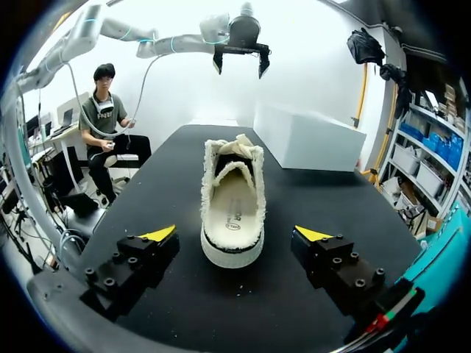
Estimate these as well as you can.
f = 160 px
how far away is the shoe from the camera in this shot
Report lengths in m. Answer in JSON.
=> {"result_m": 0.20}
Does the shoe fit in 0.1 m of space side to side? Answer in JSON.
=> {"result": true}
